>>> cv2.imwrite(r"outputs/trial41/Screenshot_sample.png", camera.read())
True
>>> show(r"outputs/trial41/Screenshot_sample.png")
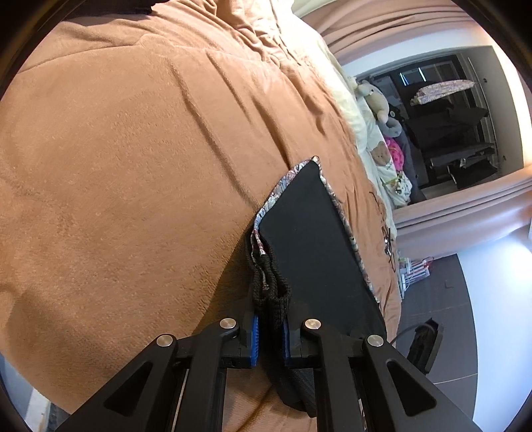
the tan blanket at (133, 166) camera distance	10.8 centimeters
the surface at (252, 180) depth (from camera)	20.5 centimeters
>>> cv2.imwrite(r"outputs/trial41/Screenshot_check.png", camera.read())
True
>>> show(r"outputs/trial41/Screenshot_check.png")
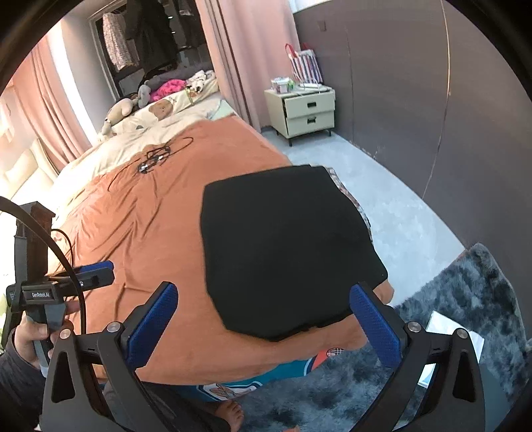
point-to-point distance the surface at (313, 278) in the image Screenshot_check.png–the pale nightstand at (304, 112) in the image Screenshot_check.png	108.1 centimeters
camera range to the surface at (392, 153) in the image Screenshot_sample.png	143.8 centimeters
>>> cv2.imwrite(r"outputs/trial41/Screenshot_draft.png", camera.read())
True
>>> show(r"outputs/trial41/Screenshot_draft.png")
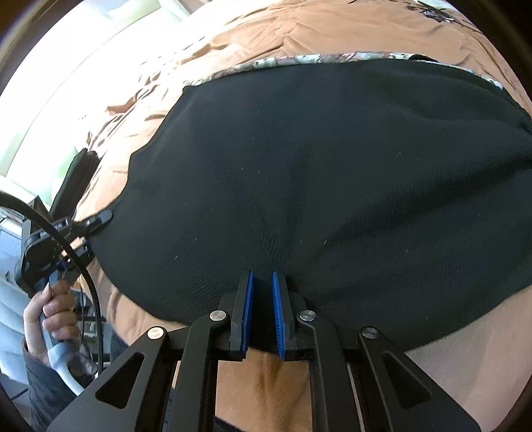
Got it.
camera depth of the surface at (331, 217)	13.3 centimeters
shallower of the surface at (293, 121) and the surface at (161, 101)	The surface at (293, 121)
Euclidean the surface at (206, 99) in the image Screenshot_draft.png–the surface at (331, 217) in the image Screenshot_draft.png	22.4 centimeters
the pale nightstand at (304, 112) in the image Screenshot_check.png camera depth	106.9 centimeters
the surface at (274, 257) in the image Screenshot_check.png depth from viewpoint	29.7 centimeters
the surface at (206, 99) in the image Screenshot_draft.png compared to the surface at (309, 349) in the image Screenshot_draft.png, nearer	The surface at (309, 349) in the image Screenshot_draft.png
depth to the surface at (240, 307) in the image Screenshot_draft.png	9.1 centimeters
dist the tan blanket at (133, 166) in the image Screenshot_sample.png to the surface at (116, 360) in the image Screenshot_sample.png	11.8 centimeters
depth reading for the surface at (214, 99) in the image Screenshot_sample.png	18.8 centimeters
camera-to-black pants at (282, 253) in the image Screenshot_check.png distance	29.9 centimeters
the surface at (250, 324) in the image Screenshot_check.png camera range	24.9 centimeters
